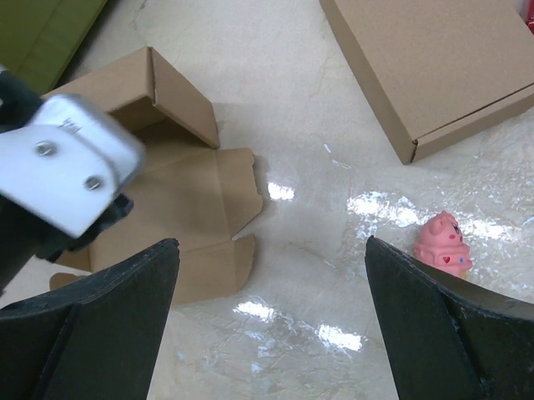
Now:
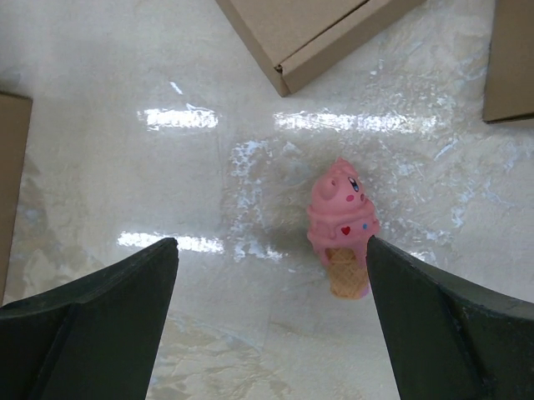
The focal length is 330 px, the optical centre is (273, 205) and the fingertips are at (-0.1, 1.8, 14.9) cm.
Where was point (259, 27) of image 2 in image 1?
[405, 116]
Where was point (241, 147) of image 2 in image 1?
[367, 194]
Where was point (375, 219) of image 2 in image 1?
[469, 259]
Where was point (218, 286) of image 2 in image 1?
[327, 297]
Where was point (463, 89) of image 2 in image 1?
out of view
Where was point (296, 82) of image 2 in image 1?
[420, 154]
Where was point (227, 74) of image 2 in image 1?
[365, 144]
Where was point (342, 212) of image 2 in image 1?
[445, 245]
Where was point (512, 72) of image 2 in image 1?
out of view
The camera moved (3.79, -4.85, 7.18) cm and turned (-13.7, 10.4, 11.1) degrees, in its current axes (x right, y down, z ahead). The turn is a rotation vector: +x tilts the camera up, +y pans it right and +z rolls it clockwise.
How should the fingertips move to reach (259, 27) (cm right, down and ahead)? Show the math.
Same point in image 1: (405, 116)
Lens distortion: small
Corrected for the turn = (405, 116) rotated by (13.7, -10.4, -11.1) degrees = (322, 11)
Parallax in x = 322 - 259 = 63 px
Pixels from centre = 322 - 273 = 49 px
Depth = (focal length × move right - pixels from centre × move ahead) / parallax = (330 × 3.79 - 49 × 7.18) / 63 = (1250.7 - 351.82) / 63 = 898.88 / 63 = 14.3 cm
Right of the camera = (x - centre x) × depth / focal length = (259 - 273) × 14.3 / 330 = -0.6 cm
Down from the camera = (y - centre y) × depth / focal length = (27 - 205) × 14.3 / 330 = -7.7 cm
From the fingertips = (right, down, depth) - fingertips = (-0.6, -7.7, 14.3) - (-0.1, 1.8, 14.9) = (-0.5, -9.5, -0.6) cm
Is that point where the fingertips would close? no
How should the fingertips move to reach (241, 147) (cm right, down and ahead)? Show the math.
Same point in image 1: (367, 194)
Lens distortion: small
Corrected for the turn = (367, 194) rotated by (13.7, -10.4, -11.1) degrees = (296, 102)
Parallax in x = 296 - 241 = 55 px
Pixels from centre = 296 - 273 = 23 px
Depth = (focal length × move right - pixels from centre × move ahead) / parallax = (330 × 3.79 - 23 × 7.18) / 55 = (1250.7 - 165.14) / 55 = 1085.56 / 55 = 19.7 cm
Right of the camera = (x - centre x) × depth / focal length = (241 - 273) × 19.7 / 330 = -1.9 cm
Down from the camera = (y - centre y) × depth / focal length = (147 - 205) × 19.7 / 330 = -3.5 cm
From the fingertips = (right, down, depth) - fingertips = (-1.9, -3.5, 19.7) - (-0.1, 1.8, 14.9) = (-1.8, -5.3, 4.8) cm
Is that point where the fingertips would close? no
